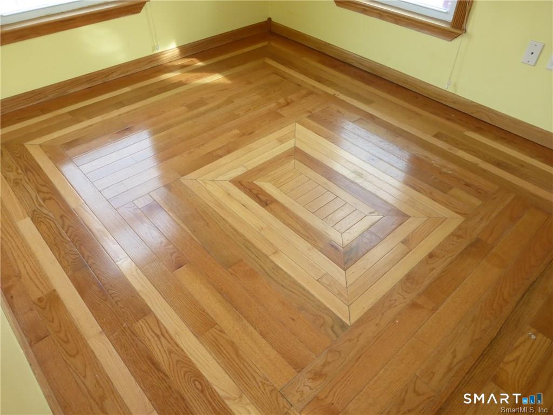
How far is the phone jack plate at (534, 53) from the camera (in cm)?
201.1
